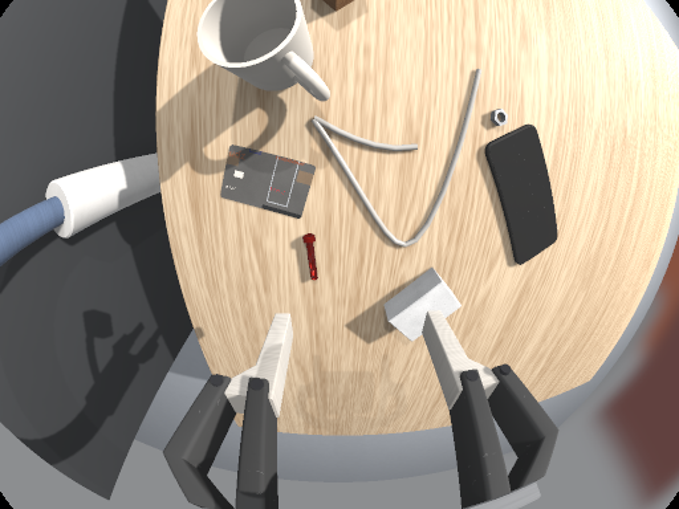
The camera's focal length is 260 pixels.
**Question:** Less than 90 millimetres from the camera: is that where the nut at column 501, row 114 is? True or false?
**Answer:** False.

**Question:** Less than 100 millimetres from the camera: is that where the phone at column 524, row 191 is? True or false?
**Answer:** False.

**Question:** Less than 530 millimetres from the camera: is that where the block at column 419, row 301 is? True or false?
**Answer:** True.

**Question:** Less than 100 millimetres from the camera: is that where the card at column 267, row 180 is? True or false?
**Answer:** False.

